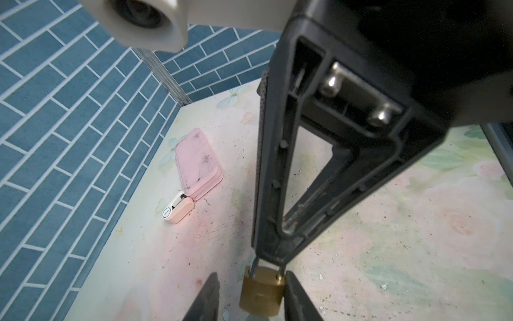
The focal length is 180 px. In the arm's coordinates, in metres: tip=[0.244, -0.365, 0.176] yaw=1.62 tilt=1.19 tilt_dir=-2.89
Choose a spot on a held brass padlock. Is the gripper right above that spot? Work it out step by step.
Held brass padlock: pixel (262, 291)
Going straight down, the gripper lands at: (247, 280)
Gap right in the picture ≈ 0.008 m
Gap up in the picture ≈ -0.005 m
Picture right, in the arm's axes = (cos(yaw), sin(yaw)) = (cos(1.62), sin(1.62)) = (-0.049, 0.999)
Picture up, in the arm's axes = (-sin(yaw), cos(yaw)) = (-0.999, -0.049)
Move = gap right · picture right + gap up · picture up = 0.008 · (-0.049, 0.999) + (-0.005) · (-0.999, -0.049) = (0.005, 0.008) m
Target = tip + move = (0.244, -0.365) + (0.005, 0.008) = (0.249, -0.357) m
Length of the move = √(0.005² + 0.008²) = 0.009 m
Lined up (within 0.02 m)? 0.009 < 0.02, so yes
